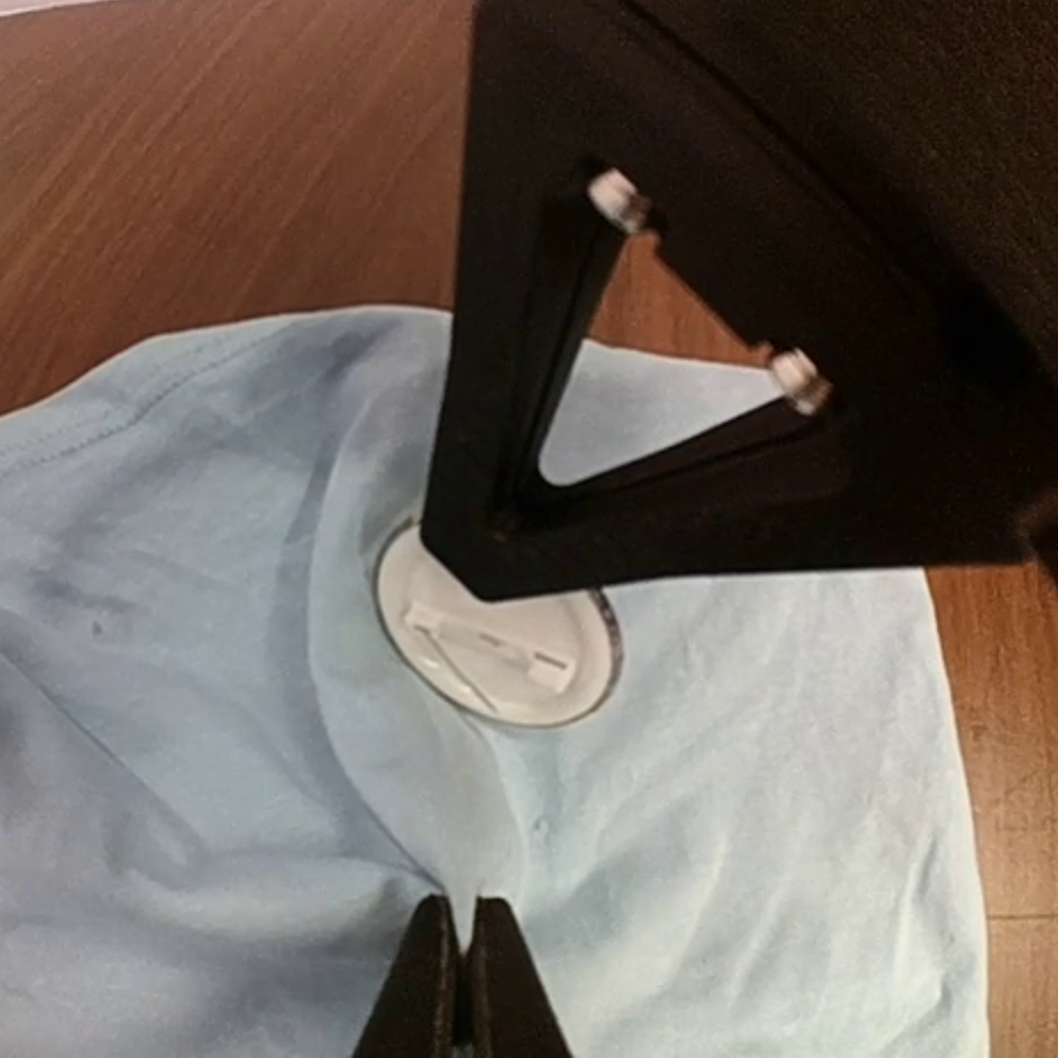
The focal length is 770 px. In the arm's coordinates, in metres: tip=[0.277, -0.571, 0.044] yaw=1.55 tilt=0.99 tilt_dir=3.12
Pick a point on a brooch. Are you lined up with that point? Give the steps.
Brooch: pixel (505, 660)
Spot straight below the gripper: (462, 938)
Error right in the picture: about 0.006 m
Error up in the picture: about 0.043 m
Picture right, in the arm's axes = (cos(yaw), sin(yaw)) = (cos(1.55), sin(1.55)) = (0.021, 1.000)
Picture up, in the arm's axes = (-sin(yaw), cos(yaw)) = (-1.000, 0.021)
Move = error right * picture right + error up * picture up = 0.006 * (0.021, 1.000) + 0.043 * (-1.000, 0.021) = (-0.043, 0.007) m
New position = tip + move = (0.277, -0.571) + (-0.043, 0.007) = (0.234, -0.564) m
Distance to move = sqrt((-0.043)^2 + 0.007^2) = 0.044 m
Lined up (within 0.02 m)? 0.044 >= 0.02, so no
